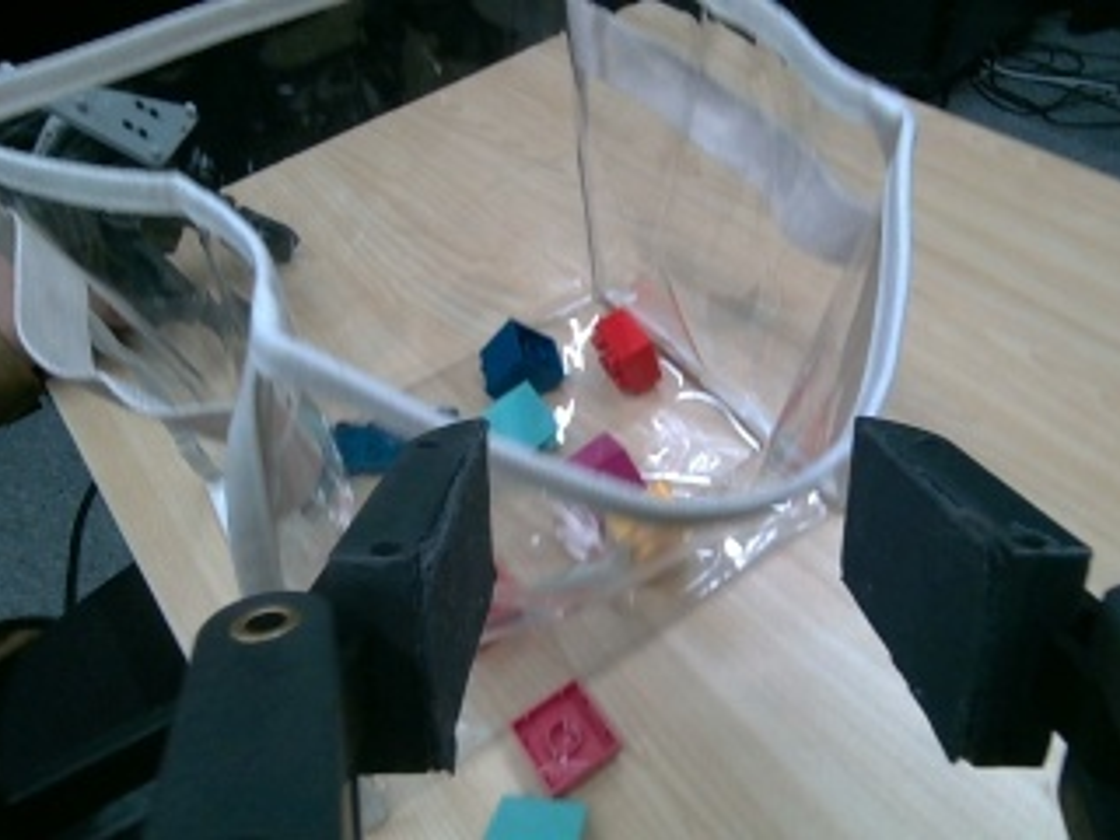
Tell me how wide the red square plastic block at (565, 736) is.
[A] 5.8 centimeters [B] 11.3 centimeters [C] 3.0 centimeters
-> [C]
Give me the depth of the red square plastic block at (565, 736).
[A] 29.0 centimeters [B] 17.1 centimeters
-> [A]
